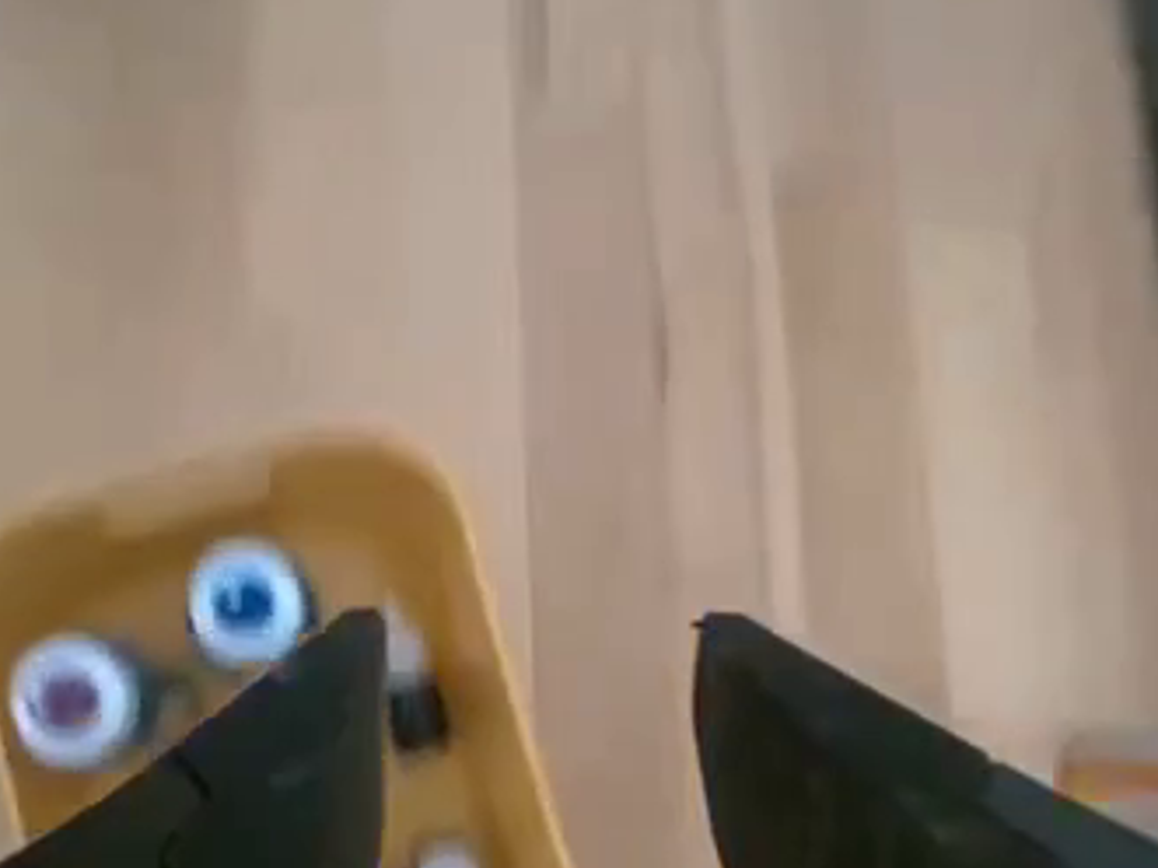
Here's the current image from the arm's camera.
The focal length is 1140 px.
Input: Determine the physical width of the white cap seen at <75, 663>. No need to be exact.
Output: 31 mm.
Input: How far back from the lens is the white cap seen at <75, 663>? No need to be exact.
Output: 266 mm.
